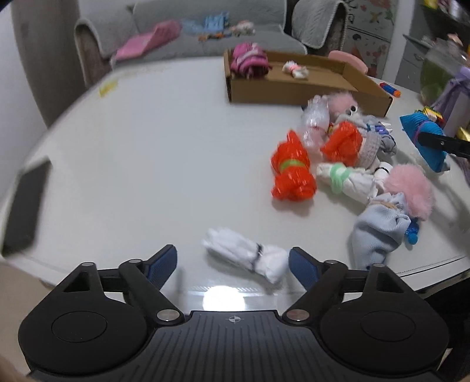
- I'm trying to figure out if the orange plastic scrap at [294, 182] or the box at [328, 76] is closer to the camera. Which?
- the orange plastic scrap
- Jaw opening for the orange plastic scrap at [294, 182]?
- 1.6 inches
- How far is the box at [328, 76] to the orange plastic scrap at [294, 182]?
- 17.7 inches
